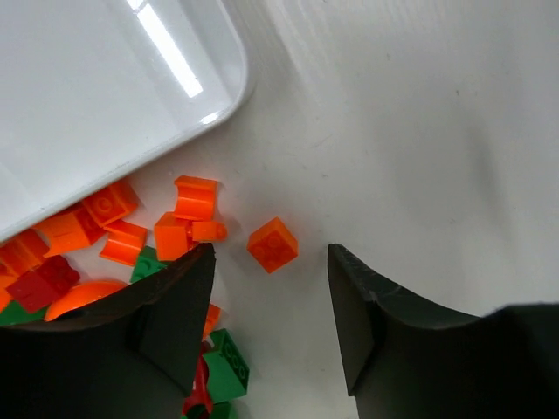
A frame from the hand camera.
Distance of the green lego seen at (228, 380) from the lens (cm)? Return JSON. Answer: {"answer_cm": 16.7}
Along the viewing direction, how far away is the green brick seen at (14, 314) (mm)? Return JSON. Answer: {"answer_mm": 156}
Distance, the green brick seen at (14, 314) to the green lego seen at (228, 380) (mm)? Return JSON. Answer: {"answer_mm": 104}
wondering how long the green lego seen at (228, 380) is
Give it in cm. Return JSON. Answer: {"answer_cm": 3.6}
